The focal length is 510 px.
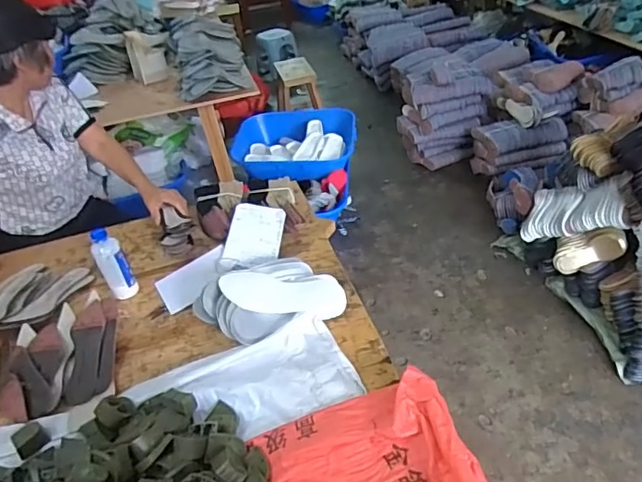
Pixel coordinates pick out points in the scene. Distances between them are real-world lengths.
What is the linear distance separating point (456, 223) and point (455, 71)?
826mm

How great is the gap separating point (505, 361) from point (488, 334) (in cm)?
12.7

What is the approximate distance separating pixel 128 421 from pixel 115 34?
6.598 feet

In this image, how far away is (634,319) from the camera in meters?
1.63

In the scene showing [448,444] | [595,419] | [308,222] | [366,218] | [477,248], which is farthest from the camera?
[366,218]

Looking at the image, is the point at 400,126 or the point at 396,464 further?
the point at 400,126

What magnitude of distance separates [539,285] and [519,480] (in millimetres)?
806

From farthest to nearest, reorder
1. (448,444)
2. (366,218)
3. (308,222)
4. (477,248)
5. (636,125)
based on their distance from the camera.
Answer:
1. (366,218)
2. (477,248)
3. (636,125)
4. (308,222)
5. (448,444)

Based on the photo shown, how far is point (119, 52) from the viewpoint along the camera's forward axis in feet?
7.76

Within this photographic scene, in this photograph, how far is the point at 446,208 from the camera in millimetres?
2494

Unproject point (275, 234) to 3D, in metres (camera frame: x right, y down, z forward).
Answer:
(-0.108, -0.016, 1.247)

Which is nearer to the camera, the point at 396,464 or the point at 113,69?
the point at 396,464

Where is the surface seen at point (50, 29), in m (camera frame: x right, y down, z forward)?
(-0.679, -0.534, 1.356)

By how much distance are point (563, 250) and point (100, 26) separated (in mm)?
2263

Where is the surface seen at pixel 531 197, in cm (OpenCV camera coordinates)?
(92.6, -19.2, 218.9)

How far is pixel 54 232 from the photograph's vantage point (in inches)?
61.40

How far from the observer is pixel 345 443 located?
2.710ft

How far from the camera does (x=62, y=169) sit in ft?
4.89

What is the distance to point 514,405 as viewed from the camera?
5.294 ft

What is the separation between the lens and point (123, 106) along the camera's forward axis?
2203mm

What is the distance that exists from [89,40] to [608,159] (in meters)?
2.21

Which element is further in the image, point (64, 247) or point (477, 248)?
point (477, 248)

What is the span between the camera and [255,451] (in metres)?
0.84
